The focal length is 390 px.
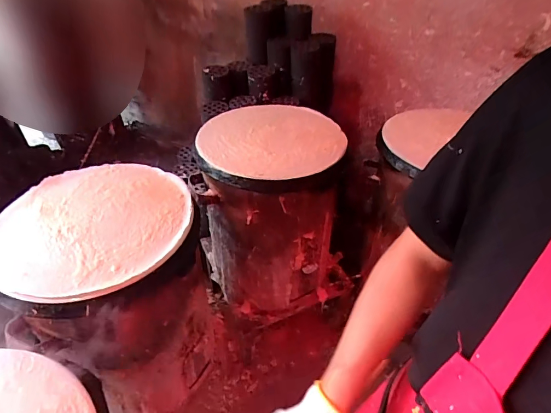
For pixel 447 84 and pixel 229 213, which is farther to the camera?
pixel 447 84

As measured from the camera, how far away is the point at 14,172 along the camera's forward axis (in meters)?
1.280

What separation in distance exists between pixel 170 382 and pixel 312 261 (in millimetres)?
465

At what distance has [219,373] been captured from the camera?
131.4cm

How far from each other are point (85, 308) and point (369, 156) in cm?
159.0

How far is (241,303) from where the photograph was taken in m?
1.151

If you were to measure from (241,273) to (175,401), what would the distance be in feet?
1.149

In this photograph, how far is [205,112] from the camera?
1.492 m

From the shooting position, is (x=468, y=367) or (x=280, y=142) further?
(x=280, y=142)

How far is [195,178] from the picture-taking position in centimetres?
101.0

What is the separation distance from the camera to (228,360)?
1331 millimetres

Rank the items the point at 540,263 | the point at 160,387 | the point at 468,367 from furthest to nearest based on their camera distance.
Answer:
the point at 160,387 > the point at 468,367 > the point at 540,263

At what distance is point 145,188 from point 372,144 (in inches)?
52.87

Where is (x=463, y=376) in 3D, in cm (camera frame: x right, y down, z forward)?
(12.0, 10.8, 25.0)

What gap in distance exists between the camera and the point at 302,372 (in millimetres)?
1353

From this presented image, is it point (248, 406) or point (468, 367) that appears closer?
point (468, 367)

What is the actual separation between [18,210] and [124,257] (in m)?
0.283

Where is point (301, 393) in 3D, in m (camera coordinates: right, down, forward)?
(0.090, 0.638, 1.328)

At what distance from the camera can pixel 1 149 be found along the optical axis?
4.140 ft

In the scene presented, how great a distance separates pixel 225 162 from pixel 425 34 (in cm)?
109.8

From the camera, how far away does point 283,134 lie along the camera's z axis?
1003 millimetres

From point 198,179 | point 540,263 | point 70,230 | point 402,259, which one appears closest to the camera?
point 540,263

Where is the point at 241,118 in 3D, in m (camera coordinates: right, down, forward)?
(-0.096, -0.245, 1.067)
